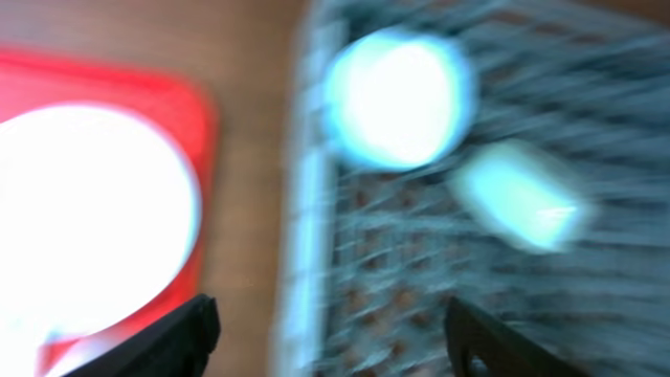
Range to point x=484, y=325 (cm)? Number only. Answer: 7.4
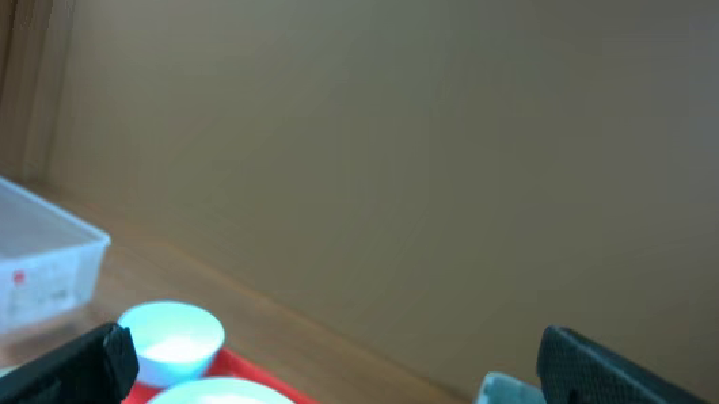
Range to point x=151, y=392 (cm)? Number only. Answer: 47.1
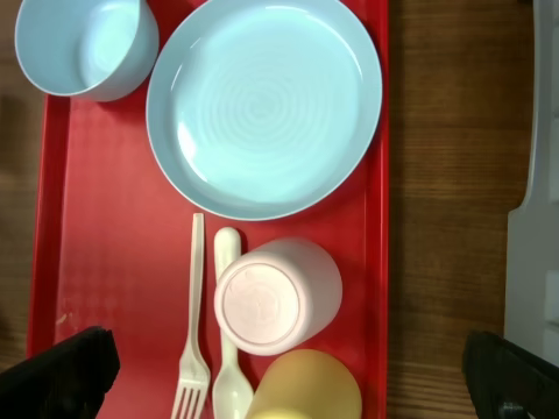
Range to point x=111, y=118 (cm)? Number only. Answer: 34.2
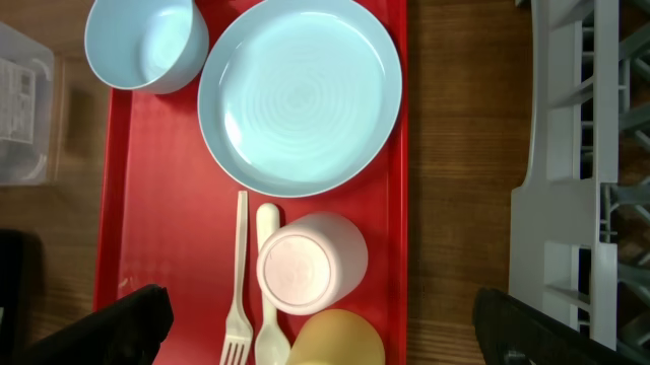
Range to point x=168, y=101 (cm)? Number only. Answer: 34.1
